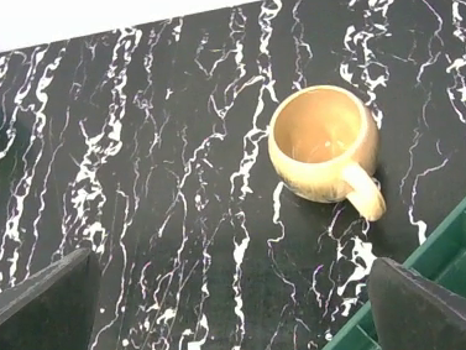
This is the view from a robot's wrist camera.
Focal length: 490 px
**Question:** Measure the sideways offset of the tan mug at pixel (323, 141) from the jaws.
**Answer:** 0.088 meters right, roughly.

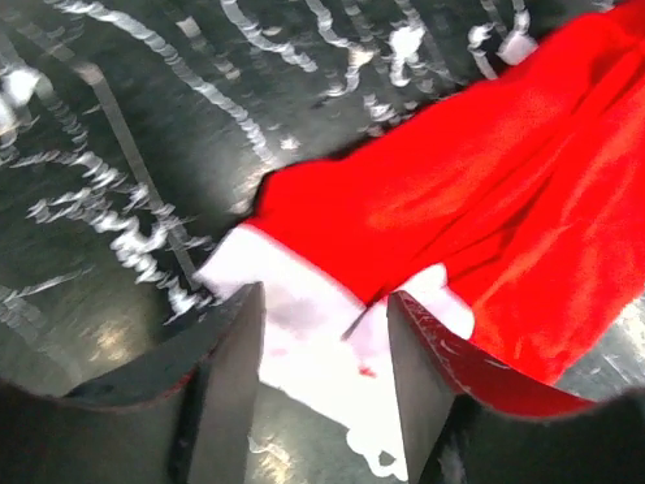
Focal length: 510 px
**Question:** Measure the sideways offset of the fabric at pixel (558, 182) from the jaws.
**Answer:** 0.077 meters right, roughly.

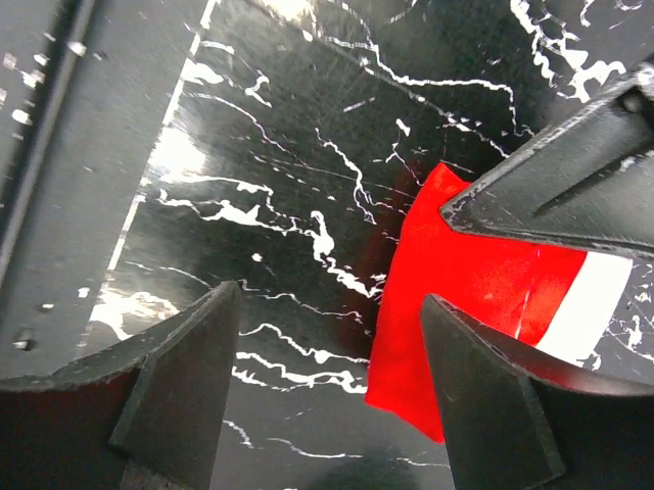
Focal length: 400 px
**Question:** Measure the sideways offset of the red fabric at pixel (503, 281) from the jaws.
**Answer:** 0.073 meters right, roughly.

